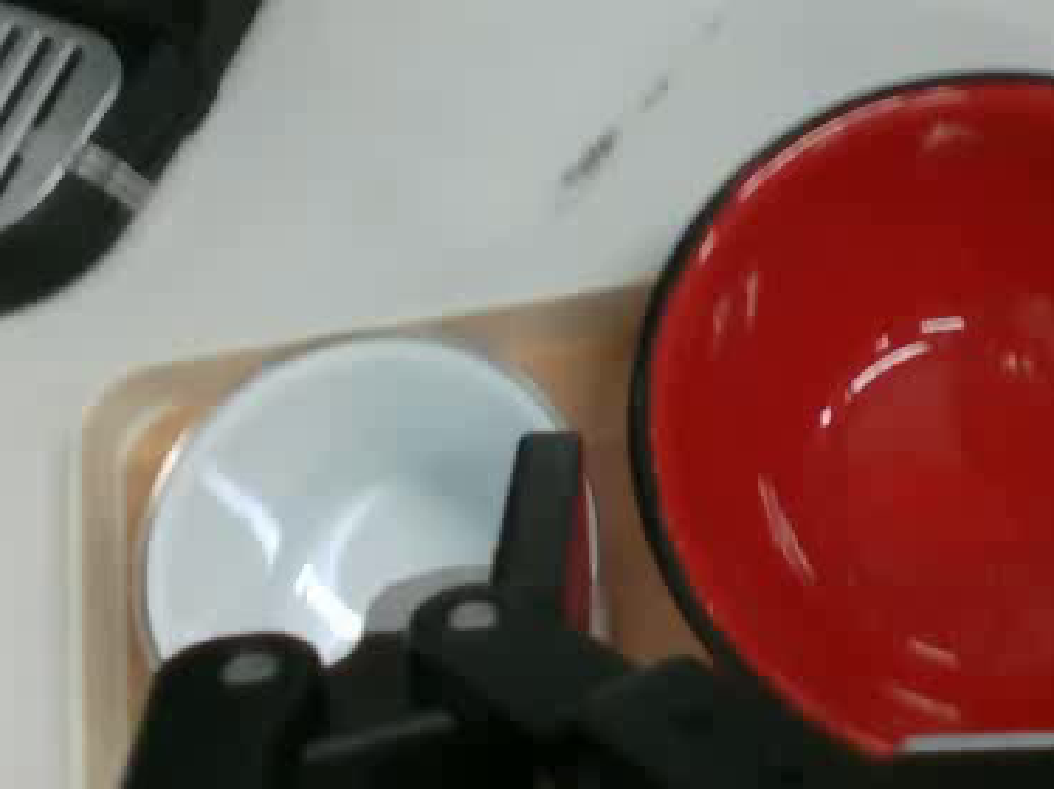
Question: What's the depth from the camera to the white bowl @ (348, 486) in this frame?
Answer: 39.6 cm.

